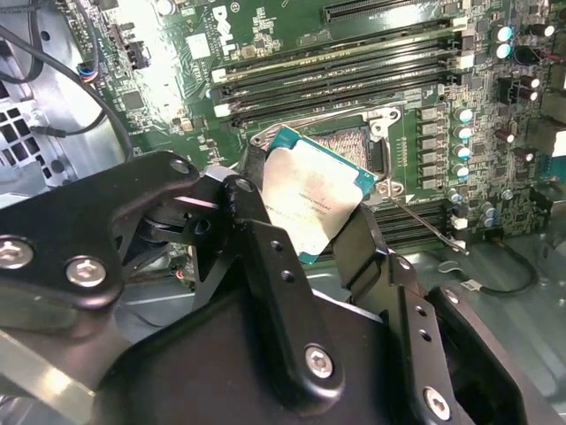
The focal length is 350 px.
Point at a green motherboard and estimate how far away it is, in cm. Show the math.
Pixel: (417, 88)
Opposite edges: (124, 123), (544, 123)
Size in the image = 544 − 124 = 420 px
Real size ≈ 28.1 cm
Distance = focal length × real size ÷ size in the image = 350 × 28.1 ÷ 420 = 23.4 cm
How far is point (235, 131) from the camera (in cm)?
24.3
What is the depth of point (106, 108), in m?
0.229
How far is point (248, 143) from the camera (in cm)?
24.8
